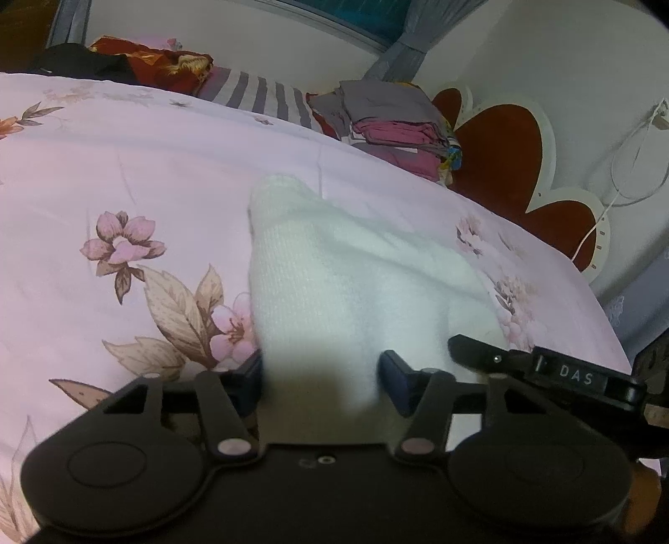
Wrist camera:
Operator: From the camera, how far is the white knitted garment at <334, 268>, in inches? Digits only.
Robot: 6.9
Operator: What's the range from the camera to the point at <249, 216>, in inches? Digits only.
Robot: 8.2
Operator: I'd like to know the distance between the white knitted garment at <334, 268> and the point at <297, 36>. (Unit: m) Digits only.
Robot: 1.685
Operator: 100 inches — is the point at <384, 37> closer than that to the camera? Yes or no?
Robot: yes
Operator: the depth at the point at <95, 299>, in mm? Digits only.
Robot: 121
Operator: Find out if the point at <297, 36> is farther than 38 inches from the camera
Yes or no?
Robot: yes
